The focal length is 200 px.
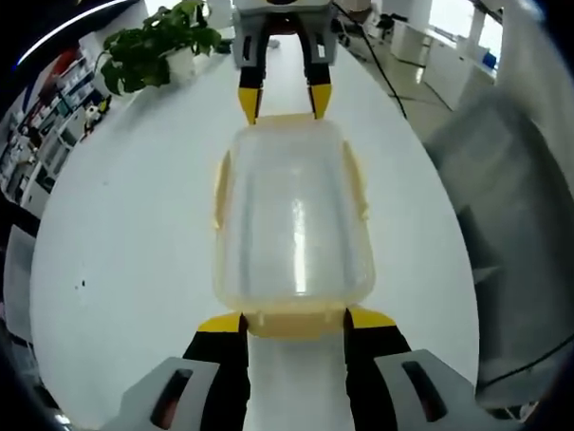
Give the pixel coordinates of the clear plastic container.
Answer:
(295, 217)

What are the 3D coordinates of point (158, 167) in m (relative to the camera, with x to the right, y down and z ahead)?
(-0.214, -0.080, 0.280)

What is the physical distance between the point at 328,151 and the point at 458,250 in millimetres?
216

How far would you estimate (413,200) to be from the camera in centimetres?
21.9

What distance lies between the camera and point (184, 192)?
250mm

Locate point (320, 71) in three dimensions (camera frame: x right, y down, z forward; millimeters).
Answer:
(31, -141, 159)

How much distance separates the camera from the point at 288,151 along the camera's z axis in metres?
0.25

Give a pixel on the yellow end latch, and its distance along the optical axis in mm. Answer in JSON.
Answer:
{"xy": [295, 322], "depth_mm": 104}

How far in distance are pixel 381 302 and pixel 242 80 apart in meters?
0.26

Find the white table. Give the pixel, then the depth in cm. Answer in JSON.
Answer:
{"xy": [128, 236], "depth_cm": 22.6}

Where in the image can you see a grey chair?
(502, 217)

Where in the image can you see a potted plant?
(151, 52)

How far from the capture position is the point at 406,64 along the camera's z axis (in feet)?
7.25

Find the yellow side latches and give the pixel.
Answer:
(219,184)

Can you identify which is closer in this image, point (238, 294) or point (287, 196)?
point (238, 294)

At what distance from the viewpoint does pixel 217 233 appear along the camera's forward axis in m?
0.21

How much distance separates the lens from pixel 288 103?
1.068 ft

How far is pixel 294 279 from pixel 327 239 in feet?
0.17

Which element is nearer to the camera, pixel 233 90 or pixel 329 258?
pixel 329 258

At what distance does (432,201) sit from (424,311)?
0.14 m

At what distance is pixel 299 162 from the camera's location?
0.24 metres

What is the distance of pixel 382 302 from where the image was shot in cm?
17.1

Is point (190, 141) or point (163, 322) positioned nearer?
point (163, 322)
